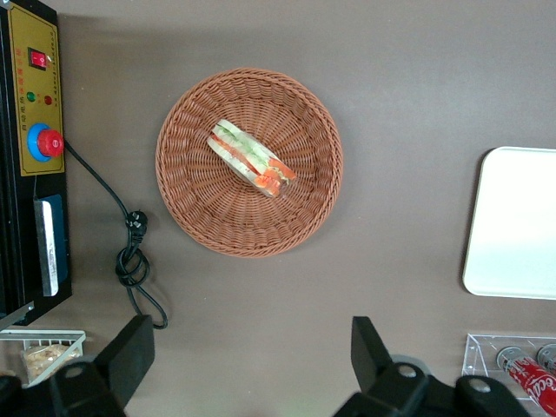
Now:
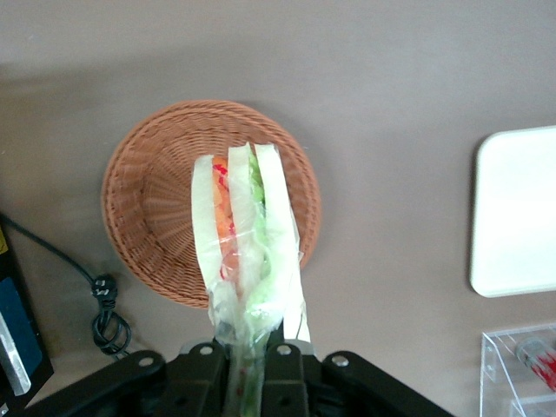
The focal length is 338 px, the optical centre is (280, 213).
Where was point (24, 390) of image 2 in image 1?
[52, 293]
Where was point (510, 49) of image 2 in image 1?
[521, 77]
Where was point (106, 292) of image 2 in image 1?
[138, 225]
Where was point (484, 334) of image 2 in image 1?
[469, 334]
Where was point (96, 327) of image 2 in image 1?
[121, 258]
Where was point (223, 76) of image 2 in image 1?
[279, 57]
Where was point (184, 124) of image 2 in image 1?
[240, 89]
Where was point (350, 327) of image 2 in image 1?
[347, 303]
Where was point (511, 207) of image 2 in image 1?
[507, 215]
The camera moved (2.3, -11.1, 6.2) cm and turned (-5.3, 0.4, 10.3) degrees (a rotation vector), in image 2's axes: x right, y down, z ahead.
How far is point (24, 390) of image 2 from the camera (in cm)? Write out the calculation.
Match in image 1: (52, 293)
Lens distortion: small
Without the rotation = (52, 293) rotated by (5.3, -0.4, -10.3) degrees = (69, 300)
Disparity in y = 300 - 390 = -90 px
Pixels from centre = 300 - 213 = 87 px
Depth = (focal length · move down - pixels from centre · move ahead) / disparity = (338 · (-11.1) - 87 · 6.2) / (-90) = (-3751.8 - 539.4) / (-90) = -4291.2 / (-90) = 47.7 cm
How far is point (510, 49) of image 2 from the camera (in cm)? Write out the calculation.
Match in image 1: (521, 77)
Lens distortion: small
Without the rotation = (521, 77) rotated by (5.3, -0.4, -10.3) degrees = (497, -3)
Disparity in y = -3 - 49 = -52 px
Pixels from centre = -3 - 213 = -216 px
Depth = (focal length · move down - pixels from centre · move ahead) / disparity = (338 · (-11.1) - (-216) · 6.2) / (-52) = (-3751.8 - (-1339.2)) / (-52) = -2412.6 / (-52) = 46.4 cm
